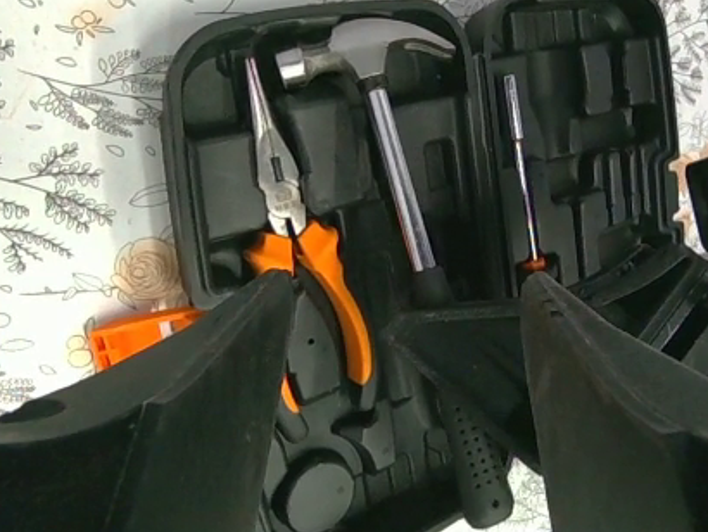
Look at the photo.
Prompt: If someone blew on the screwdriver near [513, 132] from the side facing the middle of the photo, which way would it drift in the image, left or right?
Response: right

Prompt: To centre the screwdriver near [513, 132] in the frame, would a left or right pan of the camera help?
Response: right

